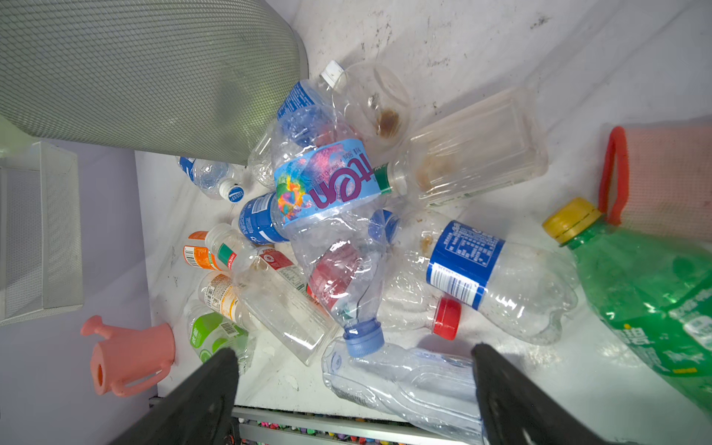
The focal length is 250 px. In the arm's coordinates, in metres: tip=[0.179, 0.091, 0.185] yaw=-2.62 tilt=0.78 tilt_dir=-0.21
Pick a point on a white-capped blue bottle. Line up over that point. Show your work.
White-capped blue bottle: pixel (223, 183)
Spot straight below the gripper: (442, 288)
Gap right in the picture ≈ -0.333 m
Gap up in the picture ≈ 0.106 m
Picture right, in the arm's axes = (cos(yaw), sin(yaw)) = (cos(-2.62), sin(-2.62)) = (-0.867, -0.498)
Picture up, in the arm's axes = (-sin(yaw), cos(yaw)) = (0.498, -0.867)
Move = gap right · picture right + gap up · picture up = -0.333 · (-0.867, -0.498) + 0.106 · (0.498, -0.867) = (0.341, 0.074) m
Target = tip + move = (0.179, 0.091) + (0.341, 0.074) = (0.520, 0.165) m
Distance to move = √(0.341² + 0.074²) = 0.349 m
Already lined up (within 0.02 m)? 0.349 ≥ 0.02, so no
